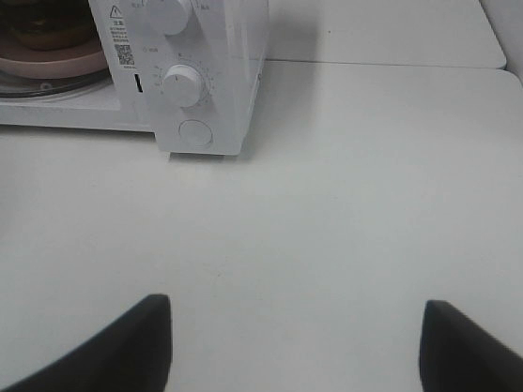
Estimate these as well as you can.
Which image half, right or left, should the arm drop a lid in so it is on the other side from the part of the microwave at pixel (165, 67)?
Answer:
Right
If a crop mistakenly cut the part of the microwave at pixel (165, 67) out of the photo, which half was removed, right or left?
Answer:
Left
